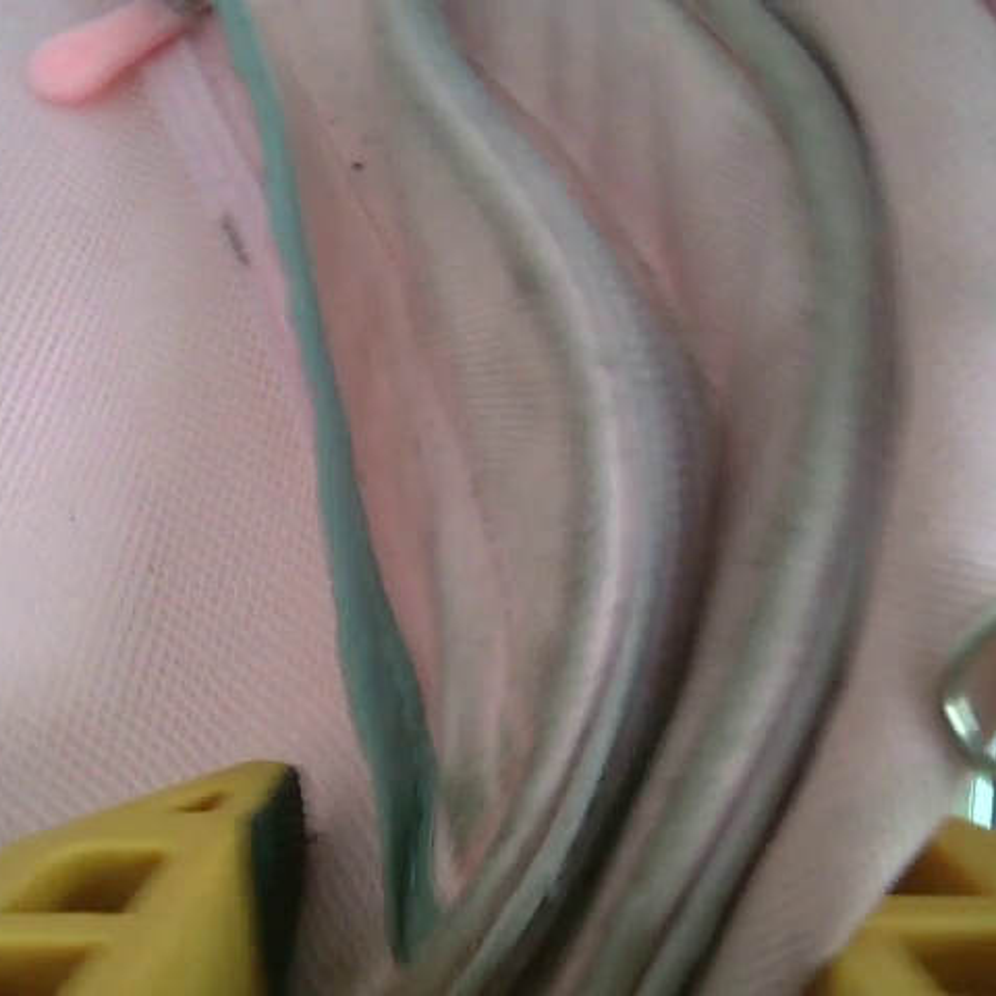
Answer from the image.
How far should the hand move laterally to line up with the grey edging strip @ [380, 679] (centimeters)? Just about 1.3 cm to the left.
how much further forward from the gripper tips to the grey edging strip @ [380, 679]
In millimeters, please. Approx. 9 mm.
